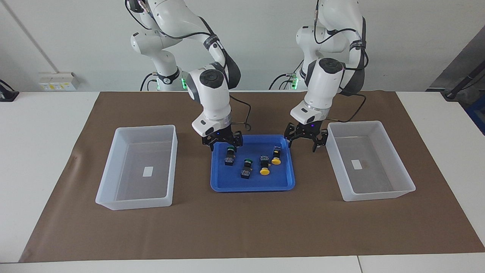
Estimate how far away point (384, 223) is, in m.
0.862
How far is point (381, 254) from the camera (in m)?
0.796
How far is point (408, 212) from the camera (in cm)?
88.5
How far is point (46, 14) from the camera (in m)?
1.475
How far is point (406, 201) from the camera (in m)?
0.913
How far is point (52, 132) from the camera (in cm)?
105.8
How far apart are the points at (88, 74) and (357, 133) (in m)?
2.000
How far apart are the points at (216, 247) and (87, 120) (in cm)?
85.1
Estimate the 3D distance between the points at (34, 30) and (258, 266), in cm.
199.4
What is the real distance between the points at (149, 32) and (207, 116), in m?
0.625
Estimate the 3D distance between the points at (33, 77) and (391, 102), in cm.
254.5
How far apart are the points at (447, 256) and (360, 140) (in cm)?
50.6
